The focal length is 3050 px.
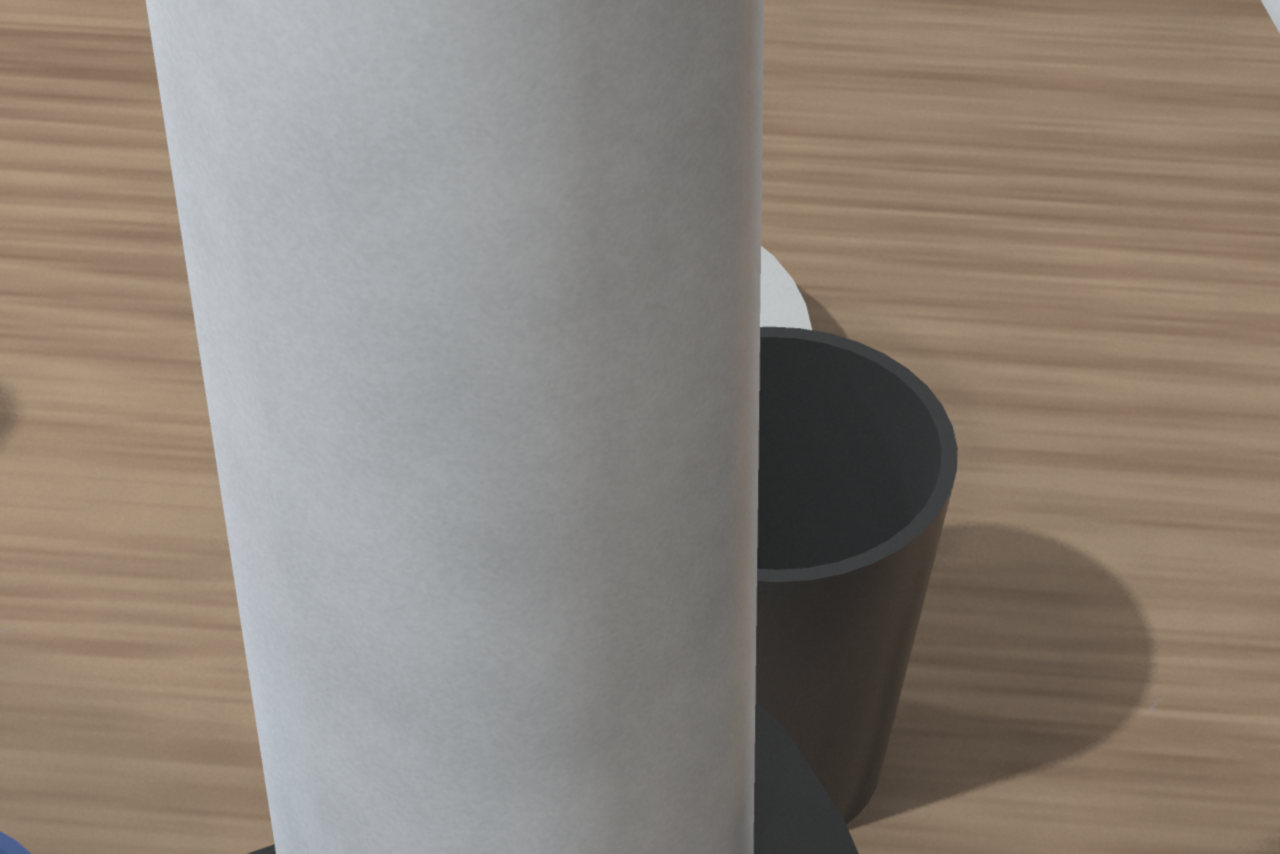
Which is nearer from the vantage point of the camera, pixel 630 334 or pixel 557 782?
pixel 630 334

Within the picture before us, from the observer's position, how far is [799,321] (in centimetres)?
68.3

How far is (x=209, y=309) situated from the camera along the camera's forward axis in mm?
326

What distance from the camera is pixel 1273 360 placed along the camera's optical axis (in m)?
0.708

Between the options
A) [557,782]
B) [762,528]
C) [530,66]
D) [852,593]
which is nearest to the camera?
[530,66]

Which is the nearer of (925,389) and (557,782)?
(557,782)

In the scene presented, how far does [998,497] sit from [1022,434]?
0.070 ft

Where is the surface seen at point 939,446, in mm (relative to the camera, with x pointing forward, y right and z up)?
(563, 55, -4)

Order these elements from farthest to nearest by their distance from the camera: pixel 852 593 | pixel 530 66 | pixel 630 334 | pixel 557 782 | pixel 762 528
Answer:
1. pixel 762 528
2. pixel 852 593
3. pixel 557 782
4. pixel 630 334
5. pixel 530 66

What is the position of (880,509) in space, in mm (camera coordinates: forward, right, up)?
(595, 47, -16)

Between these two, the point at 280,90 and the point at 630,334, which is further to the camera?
the point at 630,334

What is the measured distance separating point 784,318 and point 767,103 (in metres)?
0.113

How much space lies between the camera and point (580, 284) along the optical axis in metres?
0.307

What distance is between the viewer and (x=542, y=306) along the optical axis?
1.008 ft

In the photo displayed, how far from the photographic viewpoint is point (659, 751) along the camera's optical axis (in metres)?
0.361

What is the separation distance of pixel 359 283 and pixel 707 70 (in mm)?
41

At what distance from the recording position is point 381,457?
1.051ft

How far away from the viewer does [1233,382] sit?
2.304 ft

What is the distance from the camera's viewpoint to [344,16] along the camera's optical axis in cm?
28.2

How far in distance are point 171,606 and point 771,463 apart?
0.460 feet

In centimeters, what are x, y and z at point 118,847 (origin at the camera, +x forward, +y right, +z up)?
(60.7, -10.4, -8.4)

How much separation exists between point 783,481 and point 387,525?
0.930ft

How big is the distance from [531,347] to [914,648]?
34.5 centimetres
